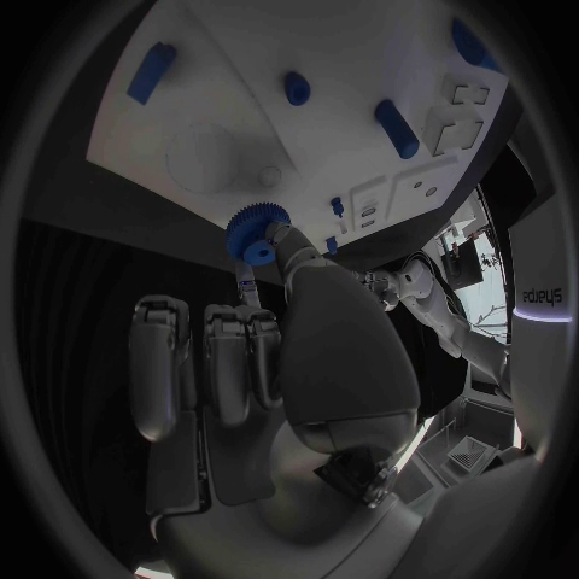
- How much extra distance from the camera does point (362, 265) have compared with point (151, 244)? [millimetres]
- Around 423 millimeters deeper.
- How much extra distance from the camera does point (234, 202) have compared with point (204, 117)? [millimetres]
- Around 85 millimeters deeper.
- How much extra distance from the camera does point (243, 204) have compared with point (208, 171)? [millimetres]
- Around 51 millimeters deeper.
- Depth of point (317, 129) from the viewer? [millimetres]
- Looks like 95 millimeters.
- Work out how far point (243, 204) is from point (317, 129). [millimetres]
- roughly 104 millimeters
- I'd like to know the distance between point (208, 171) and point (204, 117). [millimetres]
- Roughly 44 millimeters.
